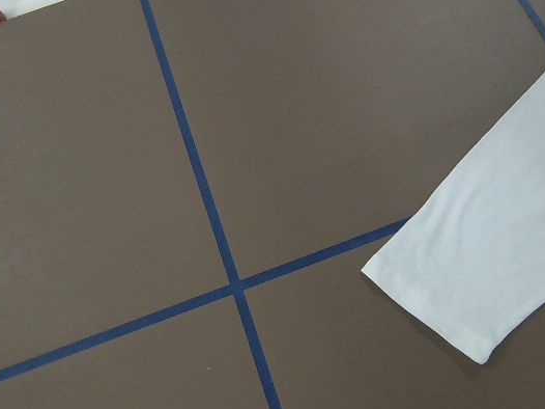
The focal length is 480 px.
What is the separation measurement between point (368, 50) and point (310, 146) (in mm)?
131

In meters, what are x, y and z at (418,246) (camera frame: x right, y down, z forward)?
(0.137, 0.040, 0.450)

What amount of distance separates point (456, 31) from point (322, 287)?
1.039ft

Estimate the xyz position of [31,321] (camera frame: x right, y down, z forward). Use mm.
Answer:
(-228, 110, 466)

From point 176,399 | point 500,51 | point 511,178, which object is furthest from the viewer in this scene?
point 500,51

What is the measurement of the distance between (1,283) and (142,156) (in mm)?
184

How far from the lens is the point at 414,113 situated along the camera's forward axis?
1.623ft

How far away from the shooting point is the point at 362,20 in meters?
0.537

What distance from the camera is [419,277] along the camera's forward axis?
1.448 ft

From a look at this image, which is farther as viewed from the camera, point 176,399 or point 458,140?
point 458,140

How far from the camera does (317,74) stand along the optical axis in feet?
1.708

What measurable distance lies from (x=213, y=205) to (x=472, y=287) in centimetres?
25.8

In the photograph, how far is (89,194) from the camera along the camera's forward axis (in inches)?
19.75

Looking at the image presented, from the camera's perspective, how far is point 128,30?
56.3 cm

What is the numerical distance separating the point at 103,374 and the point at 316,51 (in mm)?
390

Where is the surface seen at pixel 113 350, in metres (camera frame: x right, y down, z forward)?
(-0.146, 0.134, 0.449)

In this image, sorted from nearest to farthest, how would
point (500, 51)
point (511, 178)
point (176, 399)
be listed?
point (176, 399), point (511, 178), point (500, 51)

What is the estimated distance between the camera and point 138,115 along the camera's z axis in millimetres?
526

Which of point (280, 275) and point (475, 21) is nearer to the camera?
point (280, 275)

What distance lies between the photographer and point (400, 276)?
0.443 meters

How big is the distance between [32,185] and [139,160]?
11.4cm

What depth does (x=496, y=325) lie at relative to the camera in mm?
421

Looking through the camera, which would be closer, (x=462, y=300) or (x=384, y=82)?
(x=462, y=300)
